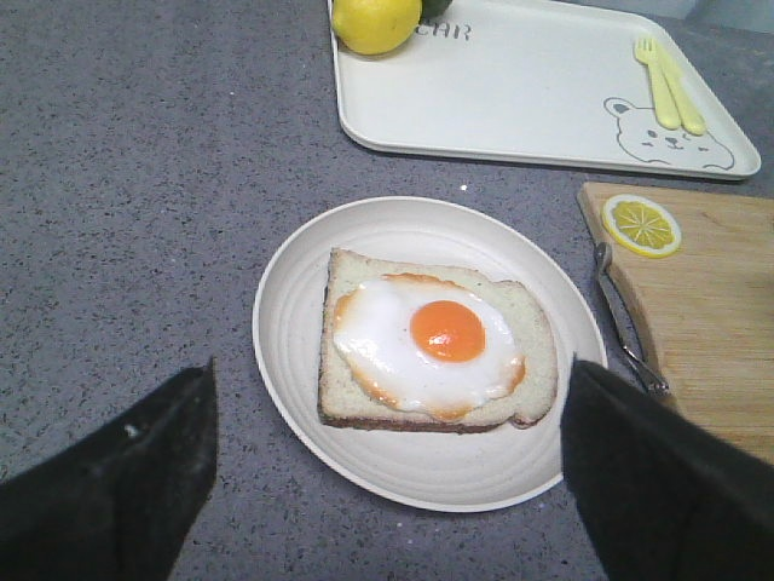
> Suppose two grippers wait at opposite side edges of the image. Which one, right or left, has the longer reach to the bear drawing?
Left
> If a scanner read the photo column by column starting from the right, which would it reach first: the open sandwich or the bear drawing?
The bear drawing
> If both were identical tools, which would look smaller to this wrist camera, the open sandwich or the bear drawing?
The bear drawing
> With two side-by-side cameras at this spot, which would have the smaller pixel offset between views: the bear drawing or the open sandwich?
The bear drawing
